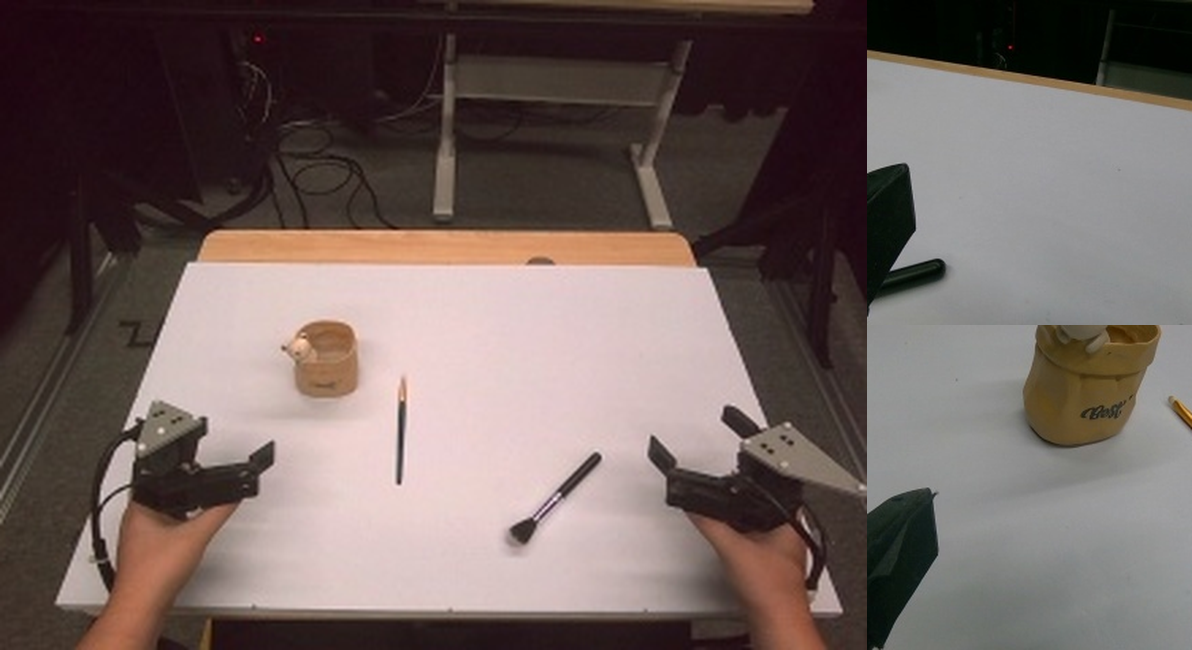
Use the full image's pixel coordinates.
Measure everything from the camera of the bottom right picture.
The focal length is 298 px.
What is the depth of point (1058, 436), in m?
0.209
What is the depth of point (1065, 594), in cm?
15.0
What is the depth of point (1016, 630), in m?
0.136
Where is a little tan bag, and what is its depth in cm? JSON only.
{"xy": [1091, 380], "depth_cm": 17.8}
